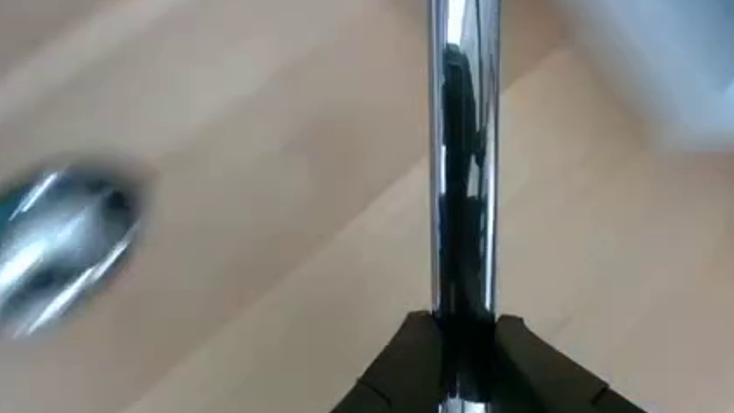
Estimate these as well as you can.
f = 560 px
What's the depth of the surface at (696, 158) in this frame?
205 millimeters
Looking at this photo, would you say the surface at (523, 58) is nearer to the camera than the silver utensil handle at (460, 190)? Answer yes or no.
no
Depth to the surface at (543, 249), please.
190 millimeters
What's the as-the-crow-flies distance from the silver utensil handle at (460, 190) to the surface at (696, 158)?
158 millimeters
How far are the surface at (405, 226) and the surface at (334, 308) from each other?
35 millimeters
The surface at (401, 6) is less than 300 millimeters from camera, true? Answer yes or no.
yes
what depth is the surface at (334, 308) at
174 millimeters
